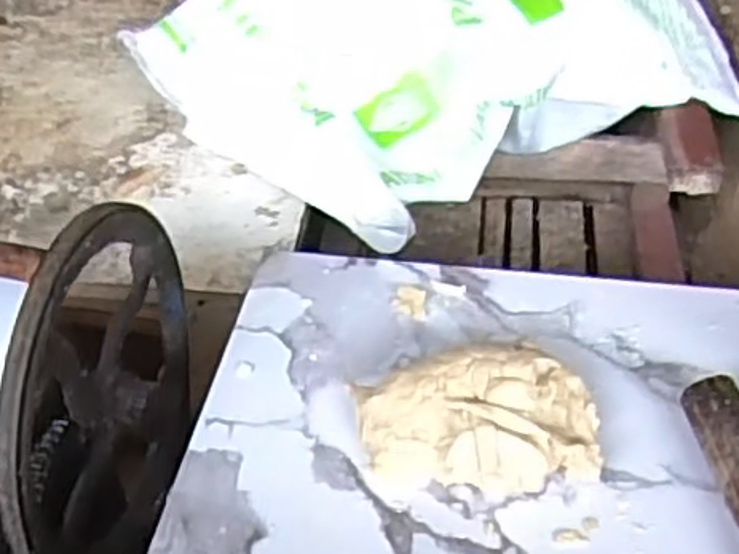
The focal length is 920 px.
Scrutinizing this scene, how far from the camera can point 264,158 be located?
1.141 m

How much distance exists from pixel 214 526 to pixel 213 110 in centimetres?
71.6

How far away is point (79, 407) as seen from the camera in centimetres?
60.0

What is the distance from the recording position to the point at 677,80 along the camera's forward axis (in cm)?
112.1

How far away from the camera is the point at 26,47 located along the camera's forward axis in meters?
1.393

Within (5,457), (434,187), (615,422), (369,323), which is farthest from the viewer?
(434,187)

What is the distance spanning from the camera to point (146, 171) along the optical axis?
116.9cm

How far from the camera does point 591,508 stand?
1.796ft

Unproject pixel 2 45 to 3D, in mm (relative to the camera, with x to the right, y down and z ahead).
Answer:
(-545, -338, 1399)

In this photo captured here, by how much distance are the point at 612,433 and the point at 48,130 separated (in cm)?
91.3

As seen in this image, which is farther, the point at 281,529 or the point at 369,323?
the point at 369,323

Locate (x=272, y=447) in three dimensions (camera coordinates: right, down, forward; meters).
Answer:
(-0.063, 0.111, 0.588)

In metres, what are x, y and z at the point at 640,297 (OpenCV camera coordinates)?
(0.197, 0.017, 0.685)

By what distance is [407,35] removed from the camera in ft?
3.545

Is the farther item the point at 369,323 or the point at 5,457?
the point at 369,323

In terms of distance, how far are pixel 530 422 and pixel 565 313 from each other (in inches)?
6.29

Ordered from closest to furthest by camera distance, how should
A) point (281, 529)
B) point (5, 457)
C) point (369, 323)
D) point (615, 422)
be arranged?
point (5, 457), point (281, 529), point (615, 422), point (369, 323)

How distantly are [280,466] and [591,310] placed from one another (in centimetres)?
25.6

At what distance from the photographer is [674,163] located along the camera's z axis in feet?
3.455

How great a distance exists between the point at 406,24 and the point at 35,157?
1.630ft

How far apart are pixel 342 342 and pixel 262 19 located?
587mm

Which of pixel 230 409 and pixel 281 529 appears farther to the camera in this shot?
pixel 230 409

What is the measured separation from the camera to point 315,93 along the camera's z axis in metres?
1.106
